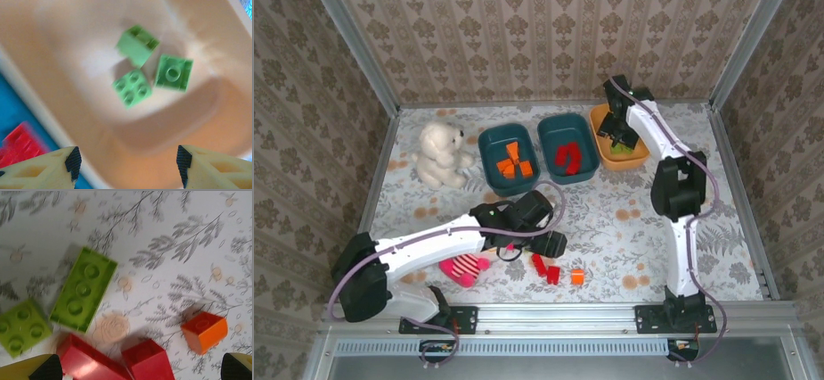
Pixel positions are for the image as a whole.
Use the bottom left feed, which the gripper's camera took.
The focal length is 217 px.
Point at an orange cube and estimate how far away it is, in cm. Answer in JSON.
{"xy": [205, 331], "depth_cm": 18.8}
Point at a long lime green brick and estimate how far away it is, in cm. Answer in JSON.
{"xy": [84, 288], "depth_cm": 17.3}
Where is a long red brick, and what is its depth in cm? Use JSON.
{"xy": [96, 368], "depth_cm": 15.9}
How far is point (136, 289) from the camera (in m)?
0.198
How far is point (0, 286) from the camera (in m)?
0.163
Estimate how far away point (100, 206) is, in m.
0.183
